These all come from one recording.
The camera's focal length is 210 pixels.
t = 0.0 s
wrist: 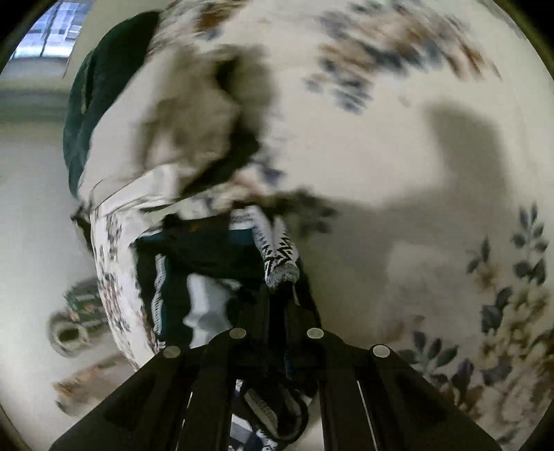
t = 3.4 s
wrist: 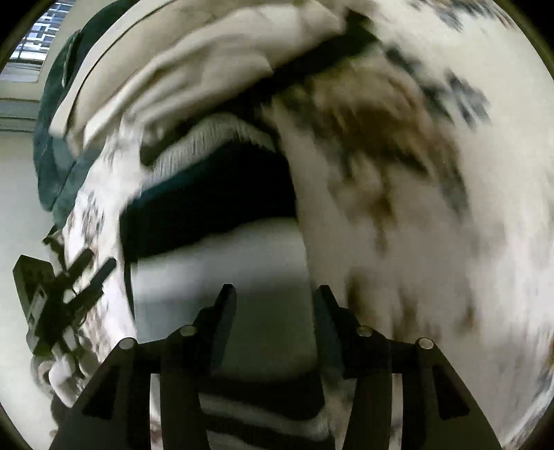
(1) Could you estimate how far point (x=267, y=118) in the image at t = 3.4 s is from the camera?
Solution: The estimated depth of point (x=267, y=118) in the image at t = 3.4 s from the camera is 20.6 centimetres.
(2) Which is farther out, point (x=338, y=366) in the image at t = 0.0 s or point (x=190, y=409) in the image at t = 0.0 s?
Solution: Between point (x=338, y=366) in the image at t = 0.0 s and point (x=190, y=409) in the image at t = 0.0 s, the one lying at greater depth is point (x=338, y=366) in the image at t = 0.0 s.
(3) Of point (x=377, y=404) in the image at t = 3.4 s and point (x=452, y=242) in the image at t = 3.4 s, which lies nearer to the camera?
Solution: When point (x=377, y=404) in the image at t = 3.4 s and point (x=452, y=242) in the image at t = 3.4 s are compared by distance to the camera, the closer is point (x=377, y=404) in the image at t = 3.4 s.
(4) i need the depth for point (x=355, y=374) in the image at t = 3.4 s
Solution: Point (x=355, y=374) in the image at t = 3.4 s appears at a camera distance of 5.6 centimetres.
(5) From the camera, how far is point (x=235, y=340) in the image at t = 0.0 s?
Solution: In camera coordinates, point (x=235, y=340) in the image at t = 0.0 s has a depth of 7.6 centimetres.
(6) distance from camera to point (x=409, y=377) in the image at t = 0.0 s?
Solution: Relative to the camera, point (x=409, y=377) in the image at t = 0.0 s sits at a depth of 5.3 centimetres.
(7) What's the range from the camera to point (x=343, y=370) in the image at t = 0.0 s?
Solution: The z-distance from the camera to point (x=343, y=370) in the image at t = 0.0 s is 6.1 centimetres.
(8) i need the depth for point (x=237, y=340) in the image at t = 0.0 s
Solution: From the lens, point (x=237, y=340) in the image at t = 0.0 s is about 7.6 centimetres away.
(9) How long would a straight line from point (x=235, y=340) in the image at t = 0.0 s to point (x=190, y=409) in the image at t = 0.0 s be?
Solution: The straight-line distance between point (x=235, y=340) in the image at t = 0.0 s and point (x=190, y=409) in the image at t = 0.0 s is 3.6 centimetres.
